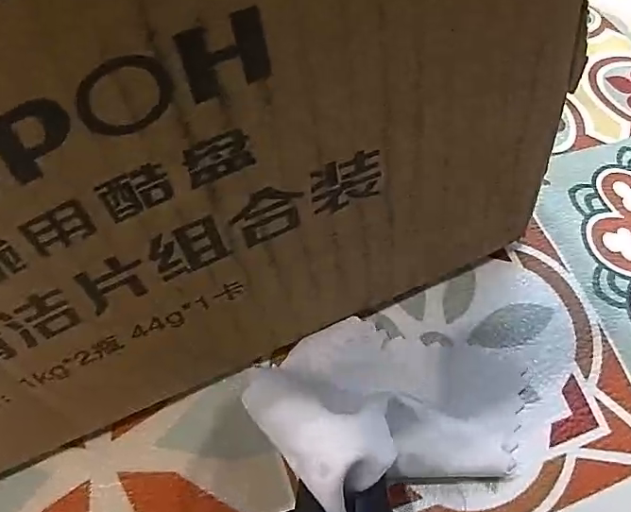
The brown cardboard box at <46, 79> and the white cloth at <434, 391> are 4 inches apart.
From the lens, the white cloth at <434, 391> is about 5 inches away.
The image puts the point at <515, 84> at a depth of 4 inches.
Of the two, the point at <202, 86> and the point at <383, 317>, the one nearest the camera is the point at <202, 86>.
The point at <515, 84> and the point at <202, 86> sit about 2 inches from each other.
